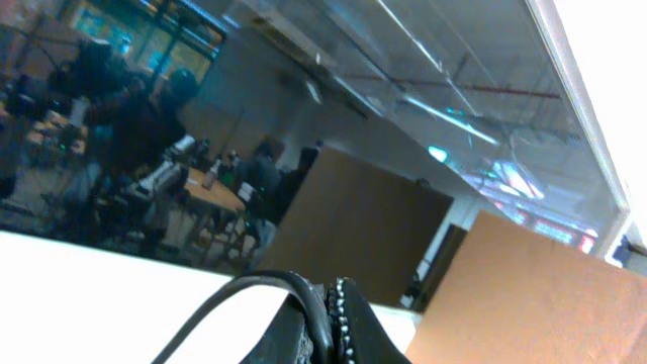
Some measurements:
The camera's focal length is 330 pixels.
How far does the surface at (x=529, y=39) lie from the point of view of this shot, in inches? 32.0 inches
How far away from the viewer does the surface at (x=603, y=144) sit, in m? 1.157 metres
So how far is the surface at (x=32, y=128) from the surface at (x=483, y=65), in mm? 1056 millimetres
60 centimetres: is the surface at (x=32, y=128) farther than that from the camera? no
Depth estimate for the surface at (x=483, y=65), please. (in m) 0.974 metres
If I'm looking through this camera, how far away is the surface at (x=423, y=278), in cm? 107.6 centimetres
